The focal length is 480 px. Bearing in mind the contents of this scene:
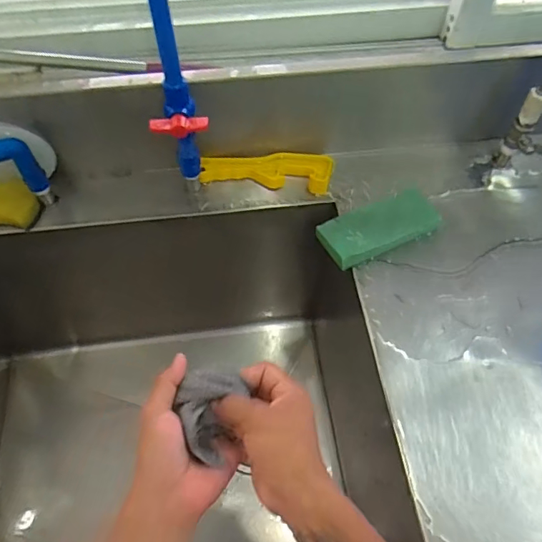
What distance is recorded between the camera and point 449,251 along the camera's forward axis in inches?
25.21

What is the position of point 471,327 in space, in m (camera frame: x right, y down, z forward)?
(0.244, 0.069, 0.591)

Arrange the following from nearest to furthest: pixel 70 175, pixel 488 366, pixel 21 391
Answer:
1. pixel 488 366
2. pixel 70 175
3. pixel 21 391

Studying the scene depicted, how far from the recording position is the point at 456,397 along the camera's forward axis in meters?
0.549

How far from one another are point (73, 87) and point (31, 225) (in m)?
0.193

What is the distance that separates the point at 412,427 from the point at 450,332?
0.129 meters

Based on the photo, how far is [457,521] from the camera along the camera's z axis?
1.586 ft

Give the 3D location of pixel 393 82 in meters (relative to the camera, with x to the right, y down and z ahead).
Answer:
(0.167, -0.257, 0.662)

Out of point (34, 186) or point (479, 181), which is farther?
point (479, 181)

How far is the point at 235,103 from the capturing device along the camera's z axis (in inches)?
25.56

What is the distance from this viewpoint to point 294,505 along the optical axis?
1.146 ft

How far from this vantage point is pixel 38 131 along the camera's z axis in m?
0.627

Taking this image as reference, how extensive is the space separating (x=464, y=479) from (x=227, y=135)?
517 millimetres

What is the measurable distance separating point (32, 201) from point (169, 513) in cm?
46.9

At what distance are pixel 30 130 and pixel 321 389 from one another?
654 mm

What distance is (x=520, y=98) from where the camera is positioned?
66.1 cm

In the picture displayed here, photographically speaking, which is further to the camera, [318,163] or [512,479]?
[318,163]

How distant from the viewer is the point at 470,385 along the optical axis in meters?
0.556

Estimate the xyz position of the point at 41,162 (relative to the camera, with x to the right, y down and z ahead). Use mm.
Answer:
(-314, -148, 661)

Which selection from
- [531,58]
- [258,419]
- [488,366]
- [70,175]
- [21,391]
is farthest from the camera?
[21,391]

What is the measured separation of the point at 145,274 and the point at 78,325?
18.3 cm

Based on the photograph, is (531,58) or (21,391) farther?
(21,391)

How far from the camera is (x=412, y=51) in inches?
25.96
